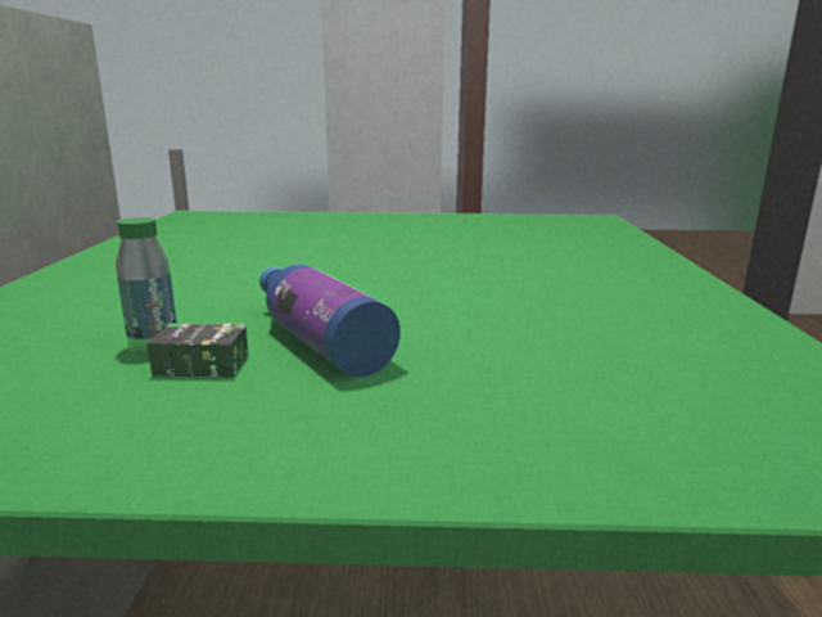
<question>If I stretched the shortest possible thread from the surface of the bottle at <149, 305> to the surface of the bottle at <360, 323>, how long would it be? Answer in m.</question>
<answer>~0.079 metres</answer>
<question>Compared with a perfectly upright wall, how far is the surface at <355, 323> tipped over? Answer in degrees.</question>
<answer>~0°</answer>
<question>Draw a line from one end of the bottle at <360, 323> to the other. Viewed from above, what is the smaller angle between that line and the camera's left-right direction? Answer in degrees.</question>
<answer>~56°</answer>
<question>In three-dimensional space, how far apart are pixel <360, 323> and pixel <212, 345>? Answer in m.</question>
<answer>~0.117 metres</answer>
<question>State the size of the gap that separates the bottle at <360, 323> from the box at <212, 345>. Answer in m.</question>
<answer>~0.034 metres</answer>
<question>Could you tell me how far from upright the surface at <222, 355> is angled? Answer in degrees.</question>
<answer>~0°</answer>
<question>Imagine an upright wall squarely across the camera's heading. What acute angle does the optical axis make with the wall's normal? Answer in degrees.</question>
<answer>~19°</answer>
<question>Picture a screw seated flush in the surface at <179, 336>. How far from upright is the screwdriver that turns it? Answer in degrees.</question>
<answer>~0°</answer>
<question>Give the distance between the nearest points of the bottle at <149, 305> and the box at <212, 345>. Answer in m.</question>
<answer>~0.008 metres</answer>
